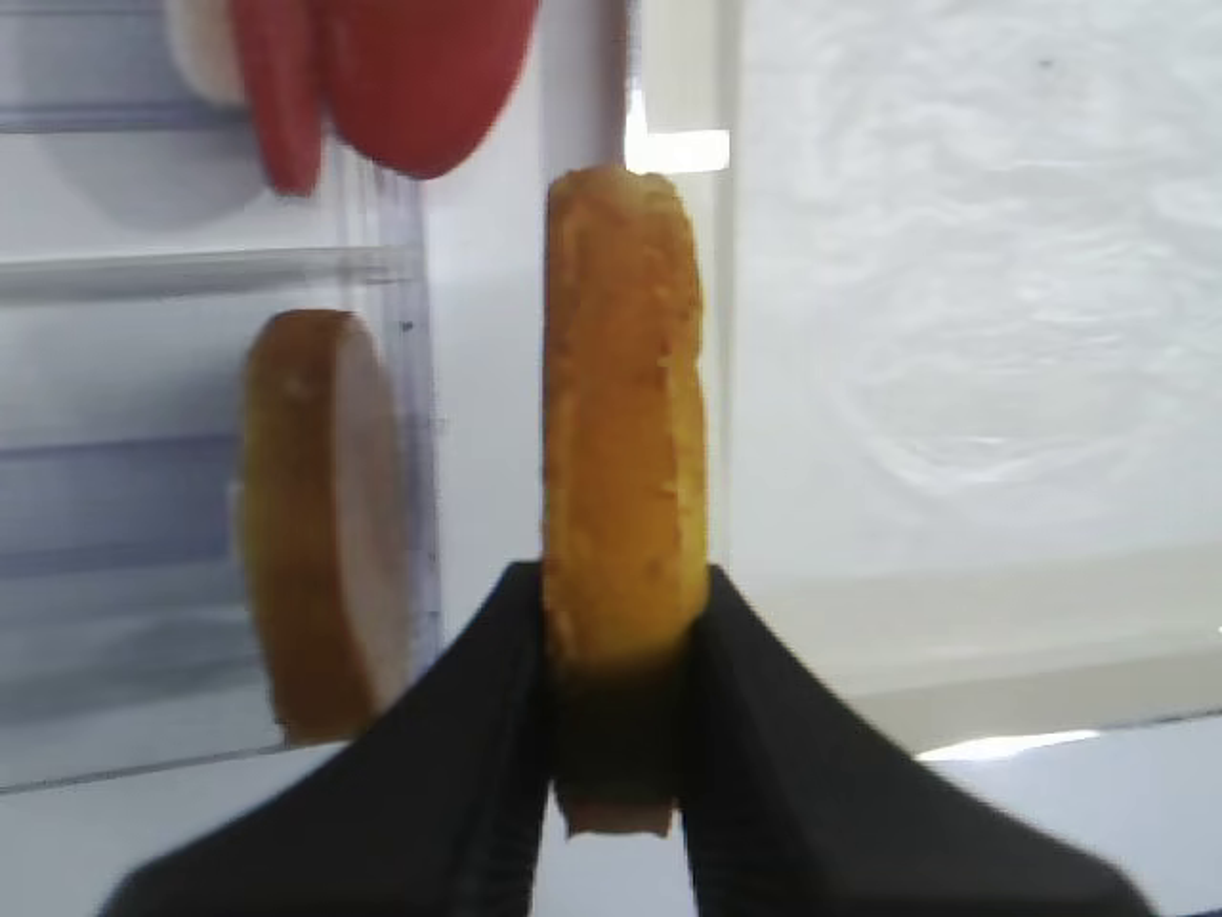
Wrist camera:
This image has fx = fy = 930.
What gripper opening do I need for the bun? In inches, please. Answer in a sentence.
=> The bun is roughly 0.7 inches across.
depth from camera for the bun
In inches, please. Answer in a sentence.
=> The scene depth at the bun is 3.9 inches.
